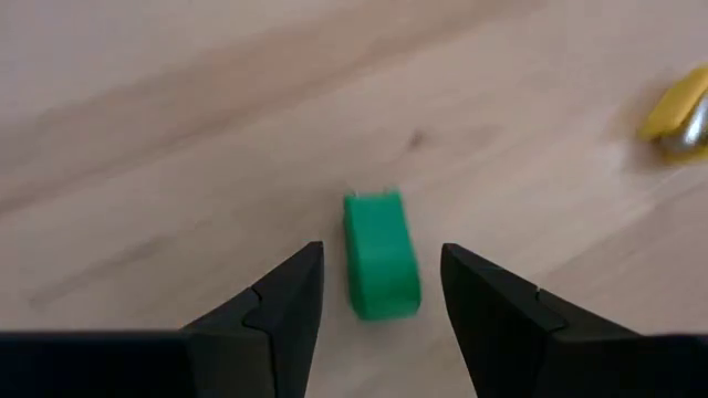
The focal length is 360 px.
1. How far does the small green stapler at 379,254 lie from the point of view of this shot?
The small green stapler at 379,254 sits about 10.3 cm away.
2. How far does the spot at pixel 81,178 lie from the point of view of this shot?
The spot at pixel 81,178 sits about 10.6 cm away.
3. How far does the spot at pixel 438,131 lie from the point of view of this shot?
The spot at pixel 438,131 sits about 12.9 cm away.
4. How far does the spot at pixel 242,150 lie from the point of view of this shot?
The spot at pixel 242,150 sits about 11.6 cm away.
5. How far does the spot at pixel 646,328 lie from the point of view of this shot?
The spot at pixel 646,328 sits about 13.8 cm away.
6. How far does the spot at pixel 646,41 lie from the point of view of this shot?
The spot at pixel 646,41 sits about 15.1 cm away.
